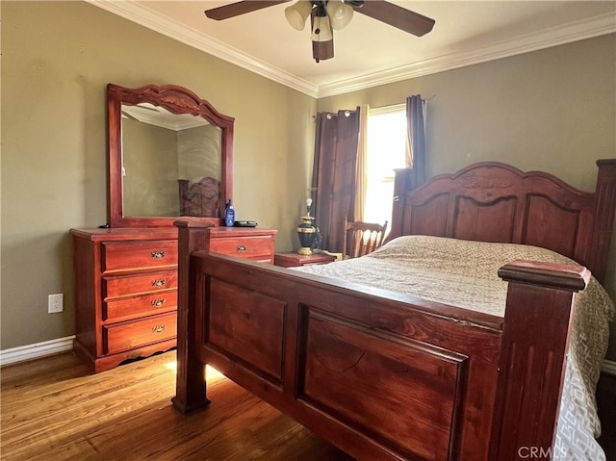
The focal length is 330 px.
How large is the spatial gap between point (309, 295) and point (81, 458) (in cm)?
122

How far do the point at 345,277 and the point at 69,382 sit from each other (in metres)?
1.74

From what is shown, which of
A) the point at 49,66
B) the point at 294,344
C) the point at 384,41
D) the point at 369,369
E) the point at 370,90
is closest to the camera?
the point at 369,369

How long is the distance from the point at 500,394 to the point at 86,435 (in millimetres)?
1760

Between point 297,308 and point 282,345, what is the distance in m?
0.20

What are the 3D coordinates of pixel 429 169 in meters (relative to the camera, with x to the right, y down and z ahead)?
(1.16, -0.58, 3.17)

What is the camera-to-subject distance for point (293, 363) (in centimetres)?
127

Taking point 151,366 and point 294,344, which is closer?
point 294,344

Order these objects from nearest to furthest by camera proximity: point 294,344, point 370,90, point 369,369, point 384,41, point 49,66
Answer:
point 369,369, point 294,344, point 49,66, point 384,41, point 370,90

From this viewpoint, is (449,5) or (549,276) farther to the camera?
(449,5)

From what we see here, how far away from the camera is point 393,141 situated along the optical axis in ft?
11.4

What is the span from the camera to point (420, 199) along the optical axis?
304 cm

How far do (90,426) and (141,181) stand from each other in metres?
1.72

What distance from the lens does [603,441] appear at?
1.64m

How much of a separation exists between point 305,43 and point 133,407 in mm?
2955

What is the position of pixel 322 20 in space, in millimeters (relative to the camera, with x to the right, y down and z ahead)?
(79, -1110, 1758)

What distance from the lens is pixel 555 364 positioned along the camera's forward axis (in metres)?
0.69

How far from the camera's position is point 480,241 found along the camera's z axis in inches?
105

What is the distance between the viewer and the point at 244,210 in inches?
136

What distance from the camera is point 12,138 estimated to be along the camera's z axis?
6.78ft

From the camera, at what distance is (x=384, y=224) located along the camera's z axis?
10.9ft

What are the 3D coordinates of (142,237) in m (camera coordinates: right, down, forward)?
(-1.10, 0.04, 2.21)

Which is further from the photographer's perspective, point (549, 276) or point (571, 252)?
point (571, 252)
